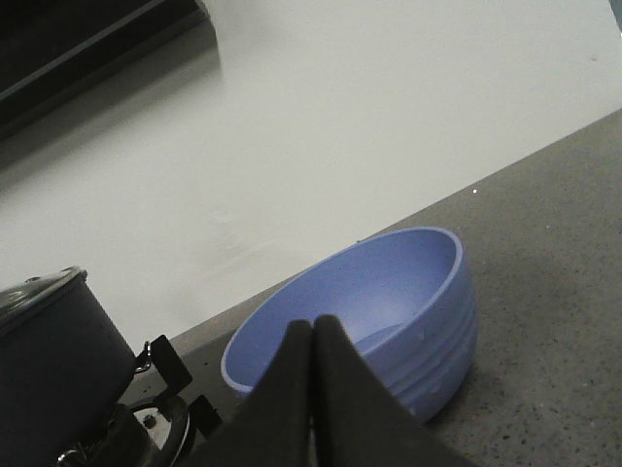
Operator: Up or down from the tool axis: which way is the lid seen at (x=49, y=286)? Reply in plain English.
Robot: For pointing at the lid seen at (x=49, y=286), the required vertical shift in gripper coordinates is down.
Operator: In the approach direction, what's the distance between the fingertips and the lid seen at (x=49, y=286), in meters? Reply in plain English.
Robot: To be level with the lid seen at (x=49, y=286), the gripper must still advance 0.181m.
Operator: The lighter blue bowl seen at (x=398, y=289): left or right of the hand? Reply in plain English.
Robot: The lighter blue bowl seen at (x=398, y=289) is positioned to the gripper's right.
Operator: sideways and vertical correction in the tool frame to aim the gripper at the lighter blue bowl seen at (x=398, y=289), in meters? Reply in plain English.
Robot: Aligning the claw with the lighter blue bowl seen at (x=398, y=289) in the gripper's own frame takes 0.060m to the right and 0.087m down.
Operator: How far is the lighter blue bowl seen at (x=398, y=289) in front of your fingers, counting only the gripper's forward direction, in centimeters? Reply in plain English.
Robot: The along-axis distance from the fingertips to the lighter blue bowl seen at (x=398, y=289) works out to 19.2cm.
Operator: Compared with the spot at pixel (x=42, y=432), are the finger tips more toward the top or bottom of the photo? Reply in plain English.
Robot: The finger tips are nearer the top of the photo than the spot at pixel (x=42, y=432).
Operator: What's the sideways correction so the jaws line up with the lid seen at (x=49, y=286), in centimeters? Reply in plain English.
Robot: I need to move sideways to line up with the lid seen at (x=49, y=286), and the move is 17.0cm to the left.
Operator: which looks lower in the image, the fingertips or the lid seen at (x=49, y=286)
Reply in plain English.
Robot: In the image, the fingertips appear lower than the lid seen at (x=49, y=286).
